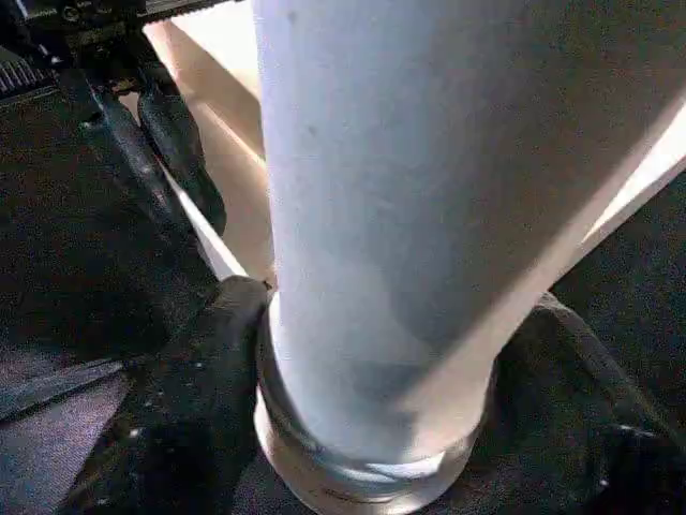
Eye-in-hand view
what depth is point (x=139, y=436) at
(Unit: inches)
approximately 2.5 inches
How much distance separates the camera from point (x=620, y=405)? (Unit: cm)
approximately 6.6 centimetres
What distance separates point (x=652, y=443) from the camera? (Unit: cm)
approximately 6.2 centimetres
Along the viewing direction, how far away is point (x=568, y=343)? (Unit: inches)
approximately 3.1 inches
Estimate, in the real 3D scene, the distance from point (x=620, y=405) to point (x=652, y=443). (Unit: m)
approximately 0.006 metres
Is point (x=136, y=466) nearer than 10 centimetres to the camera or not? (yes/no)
yes
